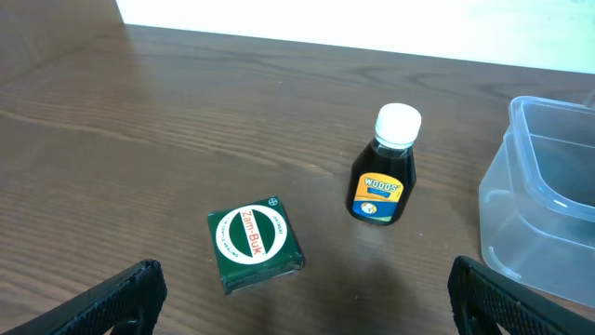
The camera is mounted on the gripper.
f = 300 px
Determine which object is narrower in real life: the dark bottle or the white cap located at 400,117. white cap
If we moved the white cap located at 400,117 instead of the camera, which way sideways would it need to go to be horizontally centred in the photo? left
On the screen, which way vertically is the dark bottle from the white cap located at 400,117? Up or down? down
